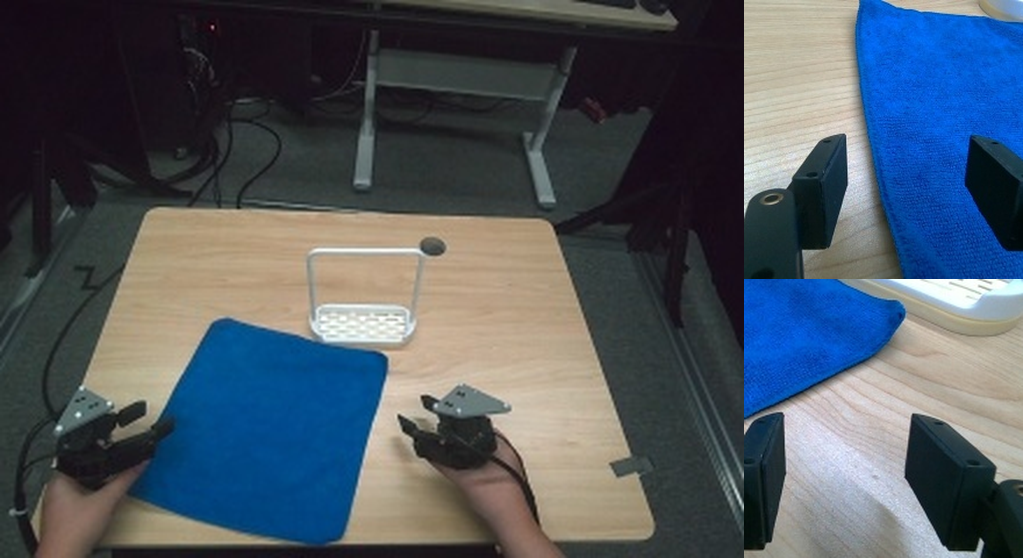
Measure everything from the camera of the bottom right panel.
Can you tell how far the white tray at [953, 290] is from the camera? Tell me briefly.
=> The camera is 19.8cm from the white tray at [953, 290].
How much further away from here is the spot at pixel [840, 287] than the spot at pixel [779, 534]? Tell me briefly.
=> The spot at pixel [840, 287] is farther by 9.6cm.
In terms of distance from the camera, does the spot at pixel [943, 518] exceed the spot at pixel [785, 307]?
=> no
How far away from the viewer does the spot at pixel [964, 414] sit? Tell me briefly.
=> The camera is 15.9cm from the spot at pixel [964, 414].
What is the distance between the camera and the spot at pixel [910, 322]? Tell me briefly.
=> Estimated at 19.9cm.
What distance separates the spot at pixel [1008, 525] from the camera? Tell me briefly.
=> The depth is 6.7cm.
